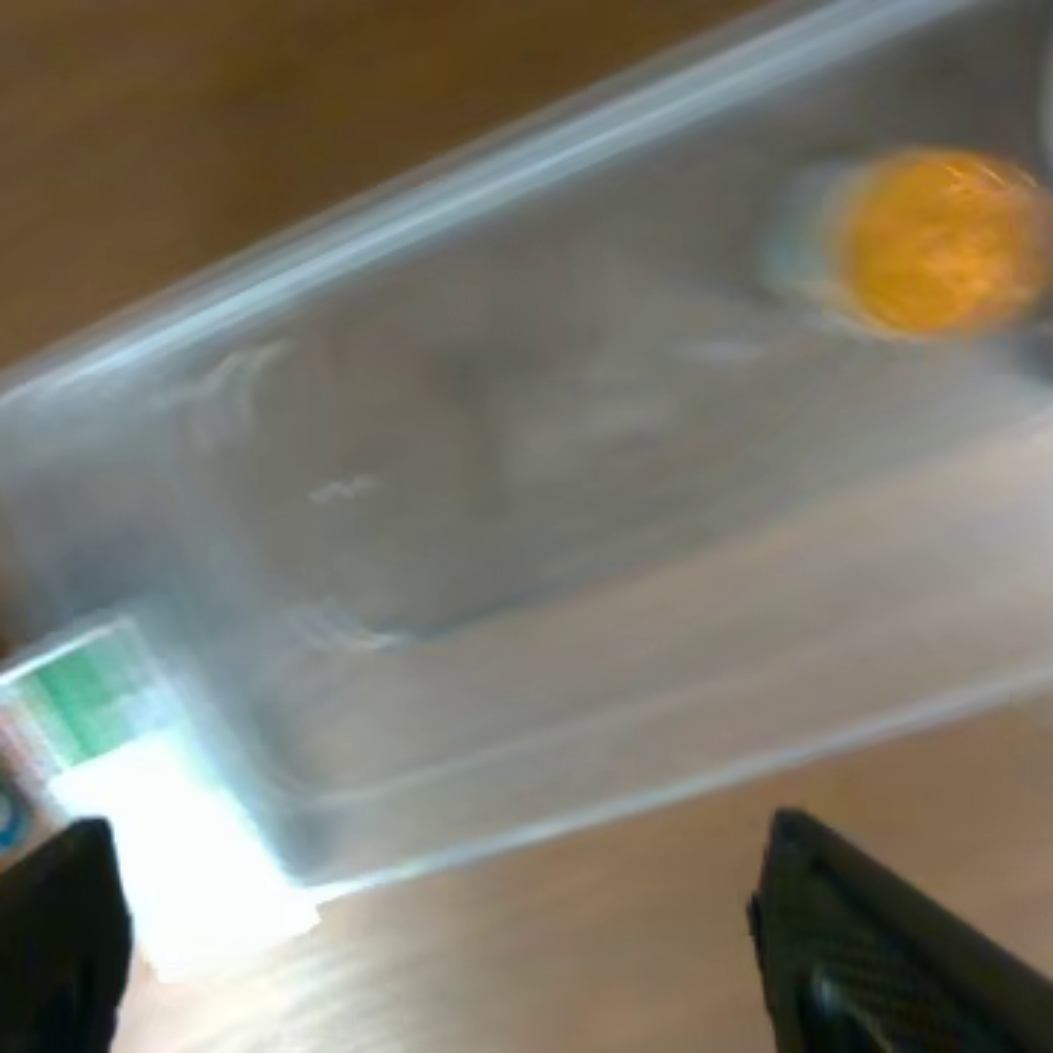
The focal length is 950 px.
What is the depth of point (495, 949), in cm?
33.6
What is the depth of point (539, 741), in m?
0.309
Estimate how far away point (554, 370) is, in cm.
27.1
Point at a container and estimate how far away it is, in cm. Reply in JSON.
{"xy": [574, 539], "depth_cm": 28.6}
